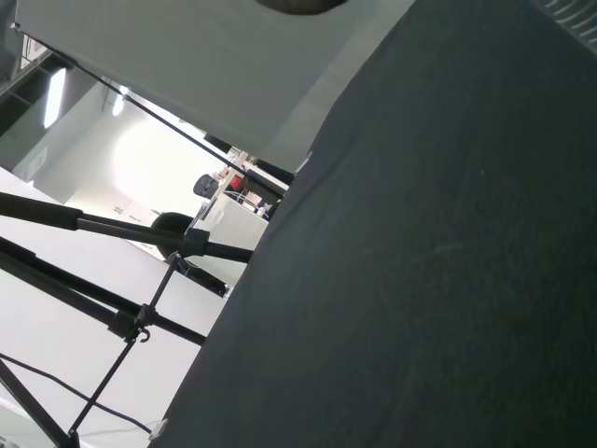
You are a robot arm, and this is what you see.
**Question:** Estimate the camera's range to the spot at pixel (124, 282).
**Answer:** I'd say 2443 mm.

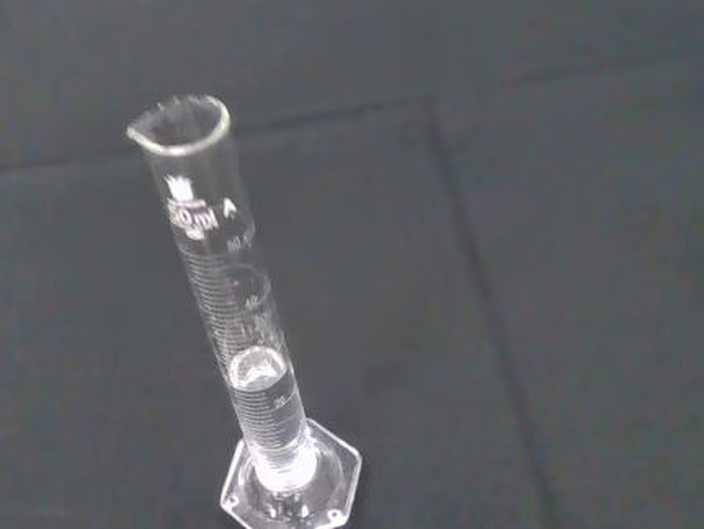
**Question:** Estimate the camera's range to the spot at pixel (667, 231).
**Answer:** I'd say 507 mm.

